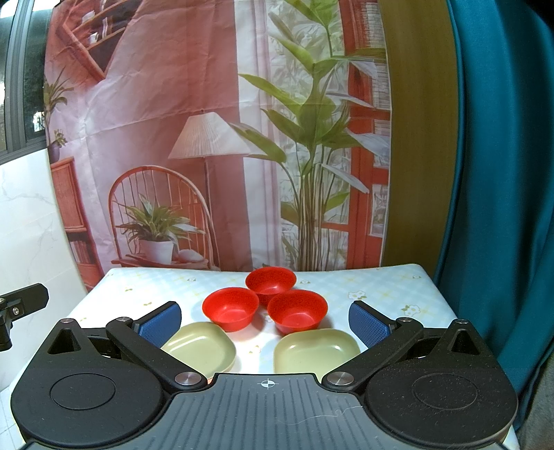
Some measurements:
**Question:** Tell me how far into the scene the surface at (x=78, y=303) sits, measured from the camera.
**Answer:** That's 42.9in.

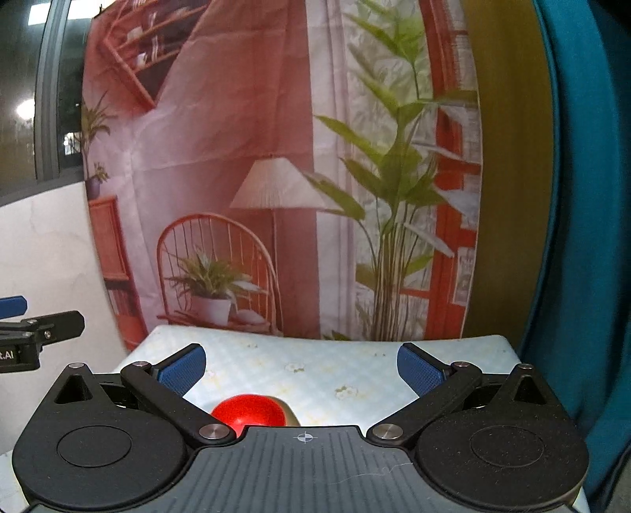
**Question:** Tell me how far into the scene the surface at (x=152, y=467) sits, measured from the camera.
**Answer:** That's 1.6in.

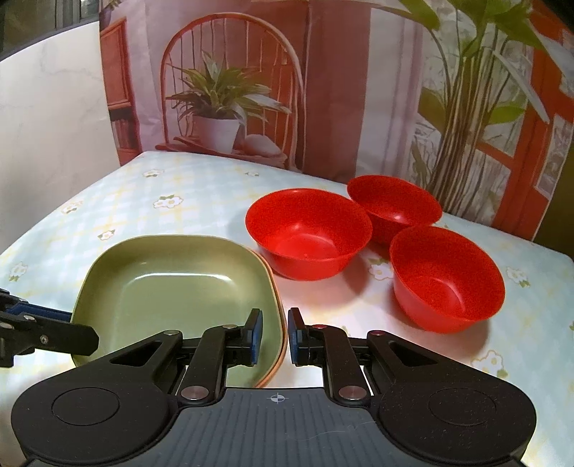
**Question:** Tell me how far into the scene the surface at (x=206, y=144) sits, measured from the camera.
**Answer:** That's 24.5in.

